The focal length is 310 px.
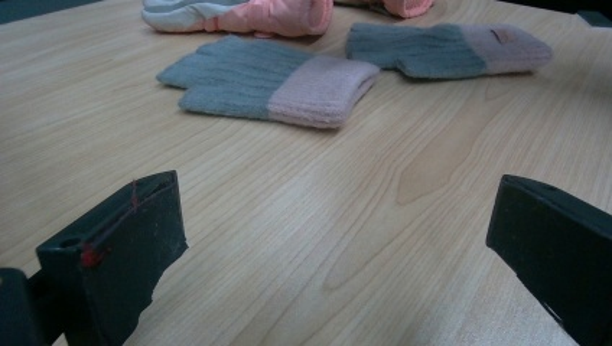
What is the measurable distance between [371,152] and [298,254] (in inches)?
3.17

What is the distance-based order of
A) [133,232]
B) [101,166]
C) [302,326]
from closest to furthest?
[133,232] → [302,326] → [101,166]

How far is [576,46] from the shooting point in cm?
29.0

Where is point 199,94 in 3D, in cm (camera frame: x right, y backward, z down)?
(-7.4, -21.9, -5.5)

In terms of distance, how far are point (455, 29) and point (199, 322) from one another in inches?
11.87

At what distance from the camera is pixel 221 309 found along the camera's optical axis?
0.397ft

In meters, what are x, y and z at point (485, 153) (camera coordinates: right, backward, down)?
(0.106, -0.184, -0.012)

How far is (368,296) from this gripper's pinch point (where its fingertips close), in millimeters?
45

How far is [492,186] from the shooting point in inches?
6.49

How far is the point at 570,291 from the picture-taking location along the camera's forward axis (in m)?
0.064

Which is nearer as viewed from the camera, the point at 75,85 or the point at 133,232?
the point at 133,232

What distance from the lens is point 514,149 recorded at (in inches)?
7.36

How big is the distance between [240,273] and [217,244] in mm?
19

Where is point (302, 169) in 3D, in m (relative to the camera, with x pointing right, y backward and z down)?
(-0.002, -0.176, -0.002)

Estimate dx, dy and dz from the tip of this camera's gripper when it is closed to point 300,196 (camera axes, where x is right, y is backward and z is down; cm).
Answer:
(-1.2, -4.8, 0.5)

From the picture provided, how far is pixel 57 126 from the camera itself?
210 mm

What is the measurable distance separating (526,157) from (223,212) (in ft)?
0.570

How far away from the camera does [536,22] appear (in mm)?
334

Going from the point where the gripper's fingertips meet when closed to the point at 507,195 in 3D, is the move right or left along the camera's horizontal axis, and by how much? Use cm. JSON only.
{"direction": "right", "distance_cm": 4.2}

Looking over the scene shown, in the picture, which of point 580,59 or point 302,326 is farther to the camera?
point 580,59

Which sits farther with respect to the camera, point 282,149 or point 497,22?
point 497,22

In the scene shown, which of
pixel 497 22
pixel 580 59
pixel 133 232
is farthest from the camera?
pixel 497 22

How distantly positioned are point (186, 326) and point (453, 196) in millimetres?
136

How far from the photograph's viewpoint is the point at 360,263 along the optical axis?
5.30 inches

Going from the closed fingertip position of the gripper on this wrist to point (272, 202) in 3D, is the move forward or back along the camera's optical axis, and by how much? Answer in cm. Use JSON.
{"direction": "forward", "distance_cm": 4.6}

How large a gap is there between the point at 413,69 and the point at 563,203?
0.628 feet

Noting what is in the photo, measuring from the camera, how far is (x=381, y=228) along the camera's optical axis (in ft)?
0.482
